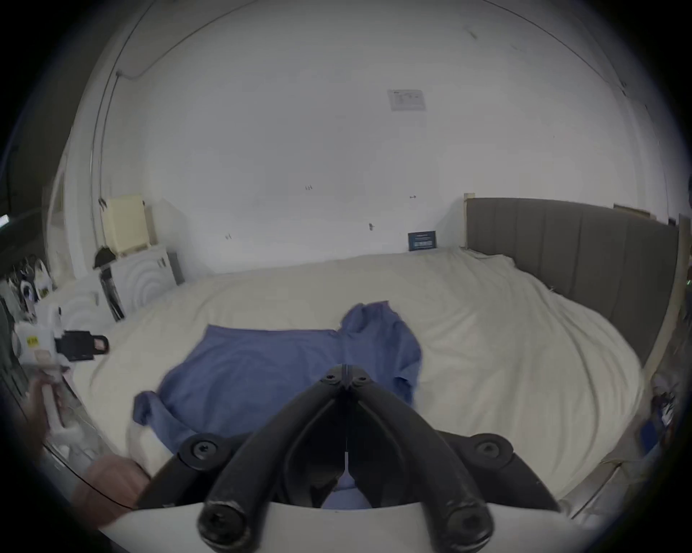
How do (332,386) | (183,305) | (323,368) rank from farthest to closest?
(183,305), (323,368), (332,386)

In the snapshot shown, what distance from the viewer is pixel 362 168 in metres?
1.07

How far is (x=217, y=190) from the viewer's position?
1.15 meters

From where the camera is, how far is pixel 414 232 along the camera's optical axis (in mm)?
1176

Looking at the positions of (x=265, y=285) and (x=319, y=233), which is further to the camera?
(x=319, y=233)

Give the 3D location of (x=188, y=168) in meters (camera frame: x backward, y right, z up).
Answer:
(-1.088, -1.171, 0.807)

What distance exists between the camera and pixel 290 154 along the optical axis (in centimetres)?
105.8

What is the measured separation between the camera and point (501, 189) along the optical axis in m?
1.02

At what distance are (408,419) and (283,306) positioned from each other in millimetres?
671

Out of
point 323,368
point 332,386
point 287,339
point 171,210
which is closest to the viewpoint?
point 332,386

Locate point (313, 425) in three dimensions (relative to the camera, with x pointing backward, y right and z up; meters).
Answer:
(-0.062, -0.012, -0.055)

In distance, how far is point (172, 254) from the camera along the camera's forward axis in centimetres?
133.8

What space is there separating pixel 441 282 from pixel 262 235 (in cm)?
107.9

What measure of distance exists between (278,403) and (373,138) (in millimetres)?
1267

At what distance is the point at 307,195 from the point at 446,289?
36.37 inches

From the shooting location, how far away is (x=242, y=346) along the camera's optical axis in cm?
48.3

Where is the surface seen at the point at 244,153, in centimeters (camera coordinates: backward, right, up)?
(-105.4, -64.9, 79.2)

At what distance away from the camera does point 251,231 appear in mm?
1237

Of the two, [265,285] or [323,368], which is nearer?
[323,368]

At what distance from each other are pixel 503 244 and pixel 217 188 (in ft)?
5.50

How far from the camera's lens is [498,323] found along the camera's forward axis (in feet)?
1.32

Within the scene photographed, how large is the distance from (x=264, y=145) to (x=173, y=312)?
1068 mm
